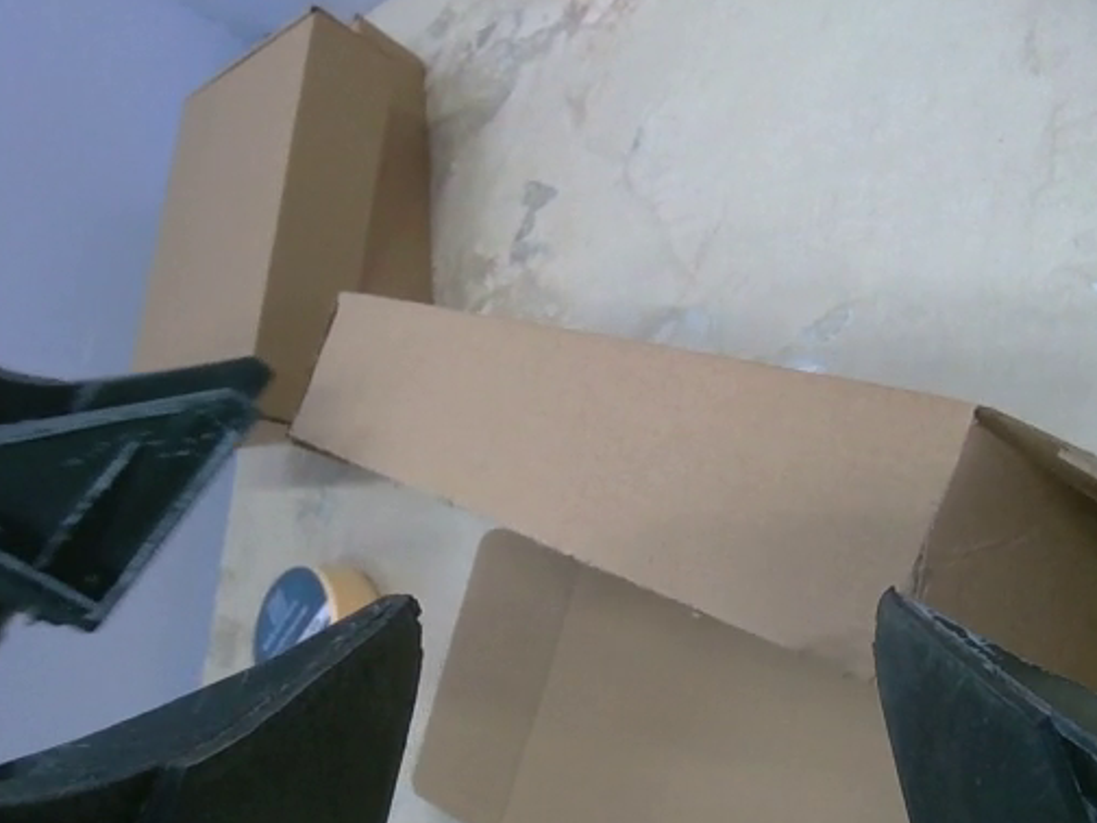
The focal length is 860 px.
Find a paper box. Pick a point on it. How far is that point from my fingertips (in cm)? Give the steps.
Where the fingertips would meet: at (642, 611), depth ~ 14.9 cm
Paper box: at (297, 205), depth ~ 50.8 cm
Ahead = object depth - fingertip depth = 50.8 - 14.9 = 35.9 cm
Right of the fingertips ~ -21.0 cm
Down from the fingertips ~ -19.8 cm
Straight-line distance = sqrt(ahead**2 + right**2 + down**2) = sqrt(35.9**2 + (-21.0)**2 + (-19.8)**2) = 46.1 cm
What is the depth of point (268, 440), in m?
0.542
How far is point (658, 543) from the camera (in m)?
0.202
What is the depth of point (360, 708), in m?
0.117
